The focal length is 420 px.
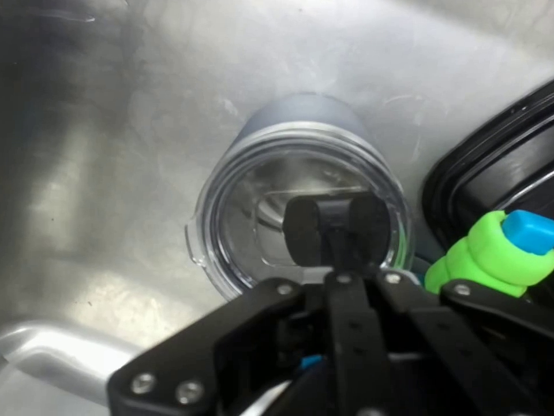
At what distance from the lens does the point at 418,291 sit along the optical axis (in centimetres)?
12.2

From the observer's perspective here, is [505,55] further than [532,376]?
Yes

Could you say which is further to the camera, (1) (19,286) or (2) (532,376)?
(1) (19,286)

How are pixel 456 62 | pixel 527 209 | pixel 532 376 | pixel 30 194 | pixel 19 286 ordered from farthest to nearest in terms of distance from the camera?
pixel 19 286, pixel 30 194, pixel 456 62, pixel 527 209, pixel 532 376

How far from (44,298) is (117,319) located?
0.056 metres

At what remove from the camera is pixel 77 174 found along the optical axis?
28.9cm

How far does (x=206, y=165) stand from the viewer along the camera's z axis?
0.288 meters

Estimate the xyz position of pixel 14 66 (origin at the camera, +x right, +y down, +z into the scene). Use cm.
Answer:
(-14.6, -7.9, 23.4)

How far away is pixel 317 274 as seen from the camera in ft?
0.484

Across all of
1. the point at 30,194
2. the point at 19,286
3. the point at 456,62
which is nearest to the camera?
the point at 456,62

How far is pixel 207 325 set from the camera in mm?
103

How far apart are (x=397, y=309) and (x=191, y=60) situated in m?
0.211

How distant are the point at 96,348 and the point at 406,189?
26.1 cm

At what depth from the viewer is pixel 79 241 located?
311 mm

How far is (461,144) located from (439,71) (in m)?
0.047

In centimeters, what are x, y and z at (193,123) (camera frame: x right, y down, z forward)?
(-5.5, -5.6, 27.8)

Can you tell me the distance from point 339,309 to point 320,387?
22mm

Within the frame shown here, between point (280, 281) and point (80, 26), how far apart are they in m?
0.215

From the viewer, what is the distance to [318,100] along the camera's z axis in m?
0.247

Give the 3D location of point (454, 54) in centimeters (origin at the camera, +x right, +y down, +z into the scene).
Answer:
(10.2, -8.9, 24.7)

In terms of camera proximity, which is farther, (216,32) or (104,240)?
(104,240)

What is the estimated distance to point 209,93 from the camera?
10.64 inches

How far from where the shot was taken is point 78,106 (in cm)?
26.9
